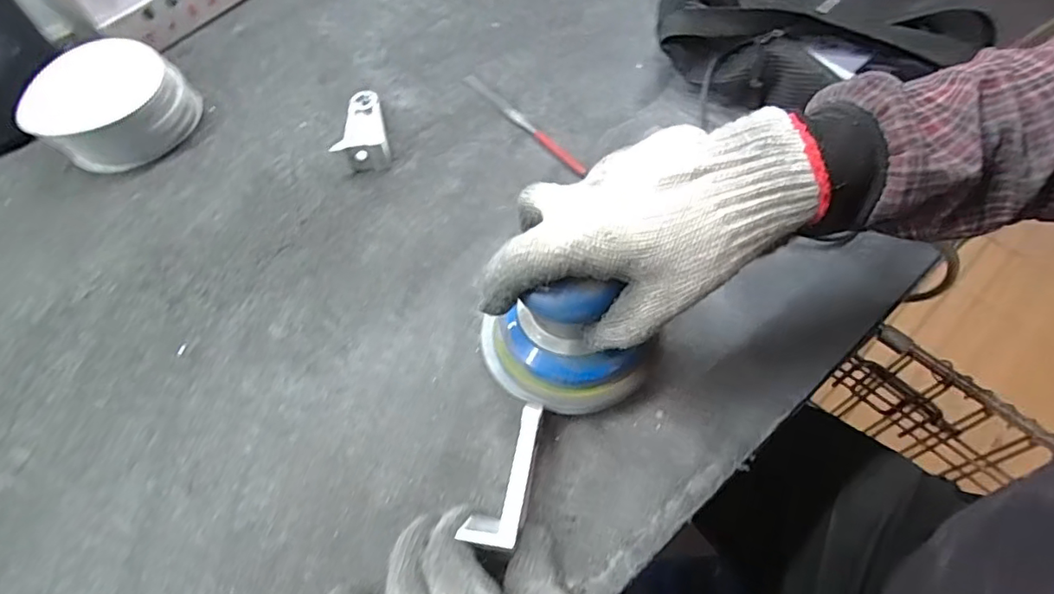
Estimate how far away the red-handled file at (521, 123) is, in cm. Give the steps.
Endpoints: (465, 76), (585, 174)
Real span ~ 14.1 cm
Apparent span = sqrt((585 - 465)**2 + (174 - 76)**2) = 155 px
Focal length ~ 550 px
Depth = focal length * real span / apparent span = 550 * 14.1 / 155 = 50.0 cm
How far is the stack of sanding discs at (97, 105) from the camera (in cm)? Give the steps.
Endpoints: (16, 106), (203, 106)
Real span ~ 17.0 cm
Apparent span = 203 - 16 = 187 px
Depth = focal length * real span / apparent span = 550 * 17.0 / 187 = 50.0 cm
